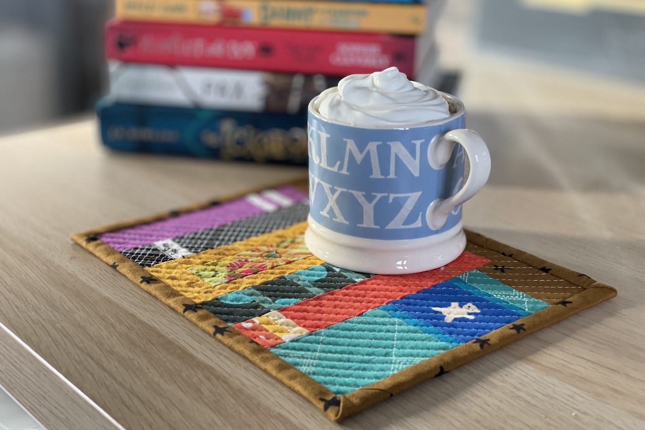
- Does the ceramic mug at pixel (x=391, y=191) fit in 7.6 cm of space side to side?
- No
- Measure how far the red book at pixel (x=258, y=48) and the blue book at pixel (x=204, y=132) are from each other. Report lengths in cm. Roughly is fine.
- Looks like 7 cm.
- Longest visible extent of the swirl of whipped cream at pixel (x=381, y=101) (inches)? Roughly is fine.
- Probably 3 in.
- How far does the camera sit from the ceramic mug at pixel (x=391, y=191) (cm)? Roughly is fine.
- Estimated at 55 cm.
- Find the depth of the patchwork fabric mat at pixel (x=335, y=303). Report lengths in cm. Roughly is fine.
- Approximately 54 cm.
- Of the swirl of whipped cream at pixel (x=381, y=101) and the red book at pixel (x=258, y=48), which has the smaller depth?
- Should be the swirl of whipped cream.
